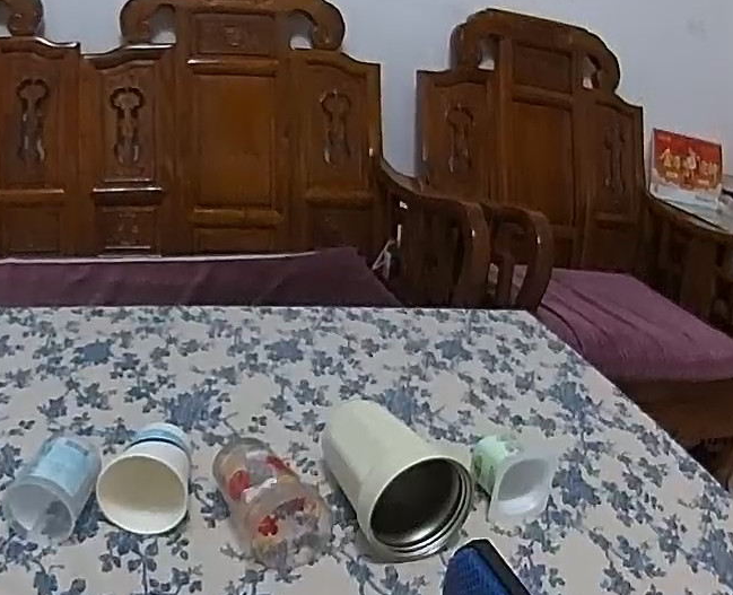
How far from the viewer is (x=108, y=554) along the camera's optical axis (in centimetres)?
46.3

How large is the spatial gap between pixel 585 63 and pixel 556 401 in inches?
51.51

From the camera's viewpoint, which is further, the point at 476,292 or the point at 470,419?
the point at 476,292

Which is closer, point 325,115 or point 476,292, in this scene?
point 476,292

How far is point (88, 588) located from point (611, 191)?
1.762 meters

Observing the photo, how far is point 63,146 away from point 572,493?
131.2 centimetres

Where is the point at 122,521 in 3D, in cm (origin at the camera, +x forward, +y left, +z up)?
(49.3, 18.4, -17.4)

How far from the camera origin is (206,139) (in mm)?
1548

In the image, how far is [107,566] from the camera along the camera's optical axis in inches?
17.80

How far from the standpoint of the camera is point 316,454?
0.646 metres

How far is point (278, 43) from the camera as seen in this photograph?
1.567 meters

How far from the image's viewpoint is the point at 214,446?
0.630m

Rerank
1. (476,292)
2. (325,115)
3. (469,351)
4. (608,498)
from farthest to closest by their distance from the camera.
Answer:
1. (325,115)
2. (476,292)
3. (469,351)
4. (608,498)

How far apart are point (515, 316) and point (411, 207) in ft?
1.383

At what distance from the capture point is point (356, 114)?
5.393ft

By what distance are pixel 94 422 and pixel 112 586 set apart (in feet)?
0.766

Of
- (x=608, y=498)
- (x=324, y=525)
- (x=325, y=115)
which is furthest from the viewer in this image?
(x=325, y=115)

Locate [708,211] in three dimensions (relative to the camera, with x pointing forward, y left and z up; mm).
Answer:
(1821, -1003, 255)

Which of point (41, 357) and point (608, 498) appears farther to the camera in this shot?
point (41, 357)

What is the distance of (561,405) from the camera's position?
2.692 feet

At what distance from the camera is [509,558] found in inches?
21.19

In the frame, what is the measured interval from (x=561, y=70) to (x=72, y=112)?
4.141 feet

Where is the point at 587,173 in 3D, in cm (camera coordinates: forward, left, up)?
(183.5, -62.4, 34.0)
